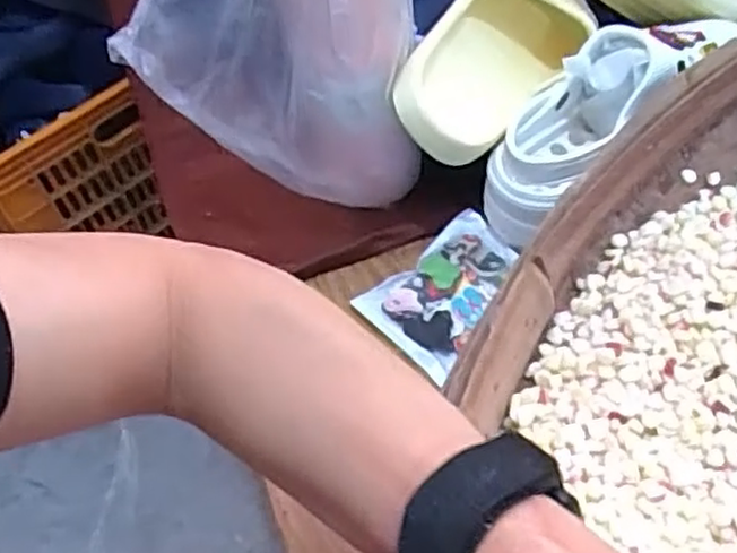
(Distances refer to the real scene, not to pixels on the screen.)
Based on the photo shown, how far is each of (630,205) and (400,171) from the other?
0.529 ft

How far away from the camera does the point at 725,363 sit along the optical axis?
43.3 centimetres

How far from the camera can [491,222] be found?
580mm

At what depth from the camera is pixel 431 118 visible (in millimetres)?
522

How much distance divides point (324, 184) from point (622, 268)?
221mm

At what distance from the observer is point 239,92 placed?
0.542 m

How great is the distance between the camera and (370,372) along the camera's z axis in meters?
0.257

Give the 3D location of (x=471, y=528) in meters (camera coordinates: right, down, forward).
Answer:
(0.028, 0.068, 0.217)

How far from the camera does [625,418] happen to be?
16.73 inches

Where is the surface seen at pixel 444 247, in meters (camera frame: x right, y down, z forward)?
(0.055, -0.021, 0.568)

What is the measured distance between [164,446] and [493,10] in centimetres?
88.7

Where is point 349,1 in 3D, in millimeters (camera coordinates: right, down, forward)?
(-11, -166, 482)

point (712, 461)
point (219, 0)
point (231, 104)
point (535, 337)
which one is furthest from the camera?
point (231, 104)

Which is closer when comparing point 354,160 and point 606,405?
point 606,405

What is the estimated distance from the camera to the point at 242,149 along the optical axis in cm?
57.3

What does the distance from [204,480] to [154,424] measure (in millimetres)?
123

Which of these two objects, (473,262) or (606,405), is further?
(473,262)

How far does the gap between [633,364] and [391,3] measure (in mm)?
259

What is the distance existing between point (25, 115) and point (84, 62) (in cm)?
13.7

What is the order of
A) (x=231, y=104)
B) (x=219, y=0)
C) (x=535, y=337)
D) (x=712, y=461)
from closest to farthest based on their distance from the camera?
(x=712, y=461), (x=535, y=337), (x=219, y=0), (x=231, y=104)

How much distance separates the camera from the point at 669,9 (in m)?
0.616

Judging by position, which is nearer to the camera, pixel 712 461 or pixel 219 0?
pixel 712 461

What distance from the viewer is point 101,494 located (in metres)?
1.227
